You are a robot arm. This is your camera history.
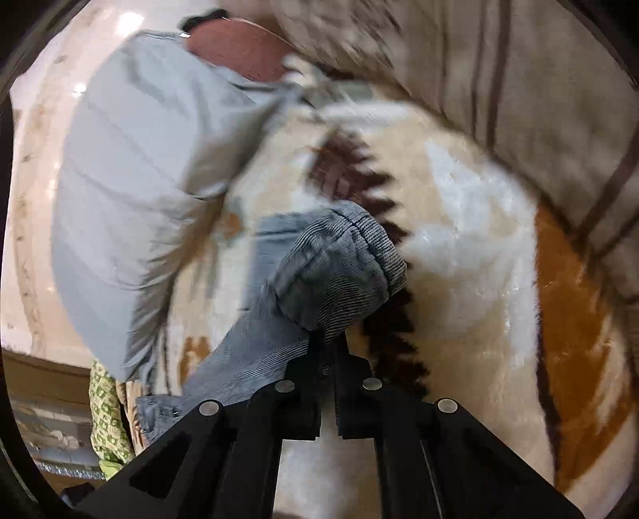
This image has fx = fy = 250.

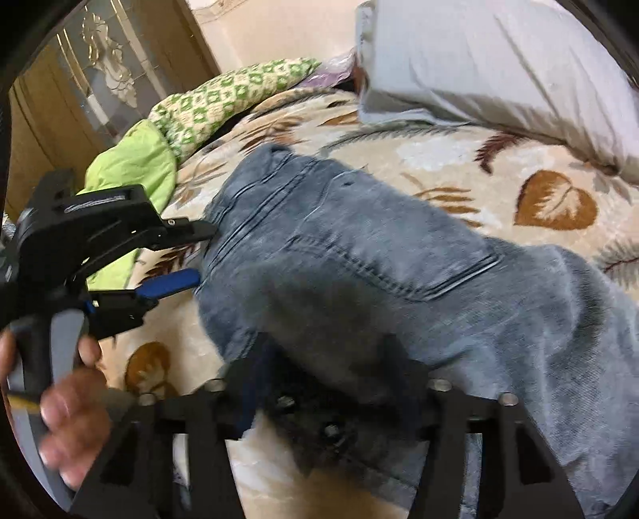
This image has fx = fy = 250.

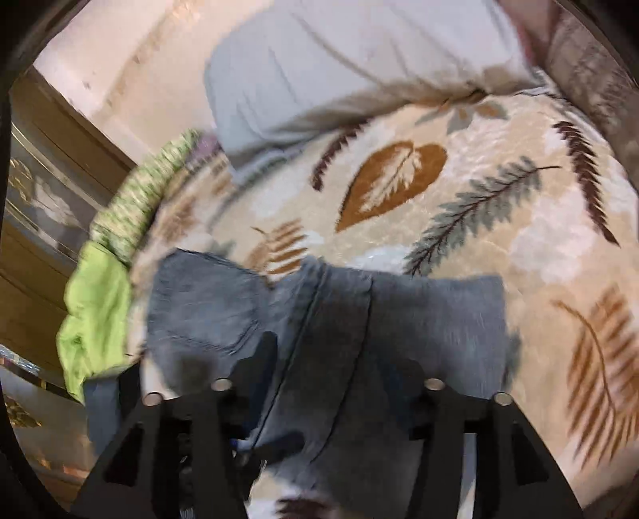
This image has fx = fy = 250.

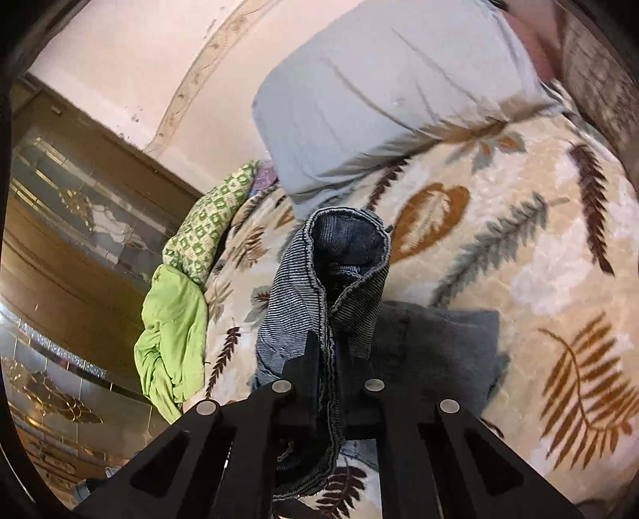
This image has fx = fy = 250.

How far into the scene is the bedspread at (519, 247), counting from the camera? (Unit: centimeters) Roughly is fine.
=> roughly 22 cm
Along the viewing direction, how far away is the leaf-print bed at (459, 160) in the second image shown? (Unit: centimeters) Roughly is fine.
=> roughly 25 cm
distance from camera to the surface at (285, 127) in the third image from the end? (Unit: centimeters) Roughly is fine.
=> roughly 42 cm
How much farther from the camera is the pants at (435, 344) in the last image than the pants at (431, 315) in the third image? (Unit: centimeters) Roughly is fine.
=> 8 cm
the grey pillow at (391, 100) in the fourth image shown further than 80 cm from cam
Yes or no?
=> no
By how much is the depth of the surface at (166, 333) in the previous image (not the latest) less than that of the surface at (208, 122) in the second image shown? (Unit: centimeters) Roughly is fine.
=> 19 cm
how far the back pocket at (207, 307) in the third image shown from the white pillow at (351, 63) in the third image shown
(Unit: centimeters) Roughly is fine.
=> roughly 40 cm
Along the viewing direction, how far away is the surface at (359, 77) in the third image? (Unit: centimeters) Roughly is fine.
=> roughly 28 cm
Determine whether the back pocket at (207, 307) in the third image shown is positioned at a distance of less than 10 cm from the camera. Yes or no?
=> no
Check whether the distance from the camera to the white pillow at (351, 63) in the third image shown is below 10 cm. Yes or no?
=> no
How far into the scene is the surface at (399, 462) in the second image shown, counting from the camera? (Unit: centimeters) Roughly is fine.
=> roughly 10 cm
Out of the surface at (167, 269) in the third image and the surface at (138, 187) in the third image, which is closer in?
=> the surface at (167, 269) in the third image
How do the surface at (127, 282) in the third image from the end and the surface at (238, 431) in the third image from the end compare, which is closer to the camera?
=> the surface at (238, 431) in the third image from the end
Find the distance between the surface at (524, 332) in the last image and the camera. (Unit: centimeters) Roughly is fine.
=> roughly 18 cm
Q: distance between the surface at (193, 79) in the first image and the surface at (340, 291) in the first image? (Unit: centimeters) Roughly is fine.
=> roughly 27 cm
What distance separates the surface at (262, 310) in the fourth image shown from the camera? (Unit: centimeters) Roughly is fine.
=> roughly 49 cm
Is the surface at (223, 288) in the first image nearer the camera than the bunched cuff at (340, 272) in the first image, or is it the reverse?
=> the bunched cuff at (340, 272) in the first image
